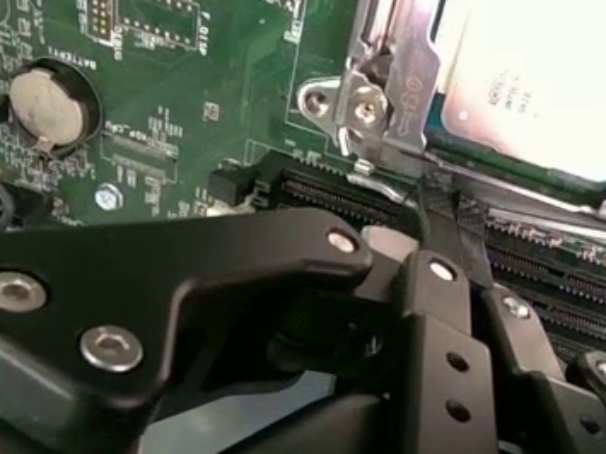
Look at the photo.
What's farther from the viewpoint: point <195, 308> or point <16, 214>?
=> Point <16, 214>.
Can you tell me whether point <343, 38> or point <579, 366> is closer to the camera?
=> Point <579, 366>.
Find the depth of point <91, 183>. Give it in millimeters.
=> Roughly 194 mm.
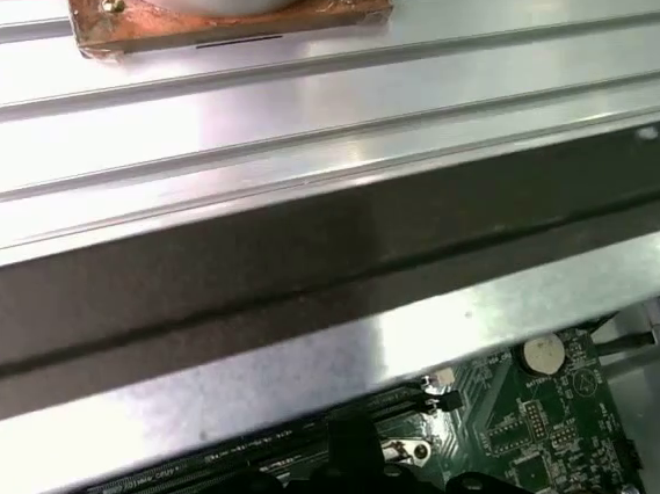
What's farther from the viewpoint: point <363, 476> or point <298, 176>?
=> Point <298, 176>.
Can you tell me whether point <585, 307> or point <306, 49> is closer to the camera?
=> Point <585, 307>.
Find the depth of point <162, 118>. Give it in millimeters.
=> Roughly 214 mm.
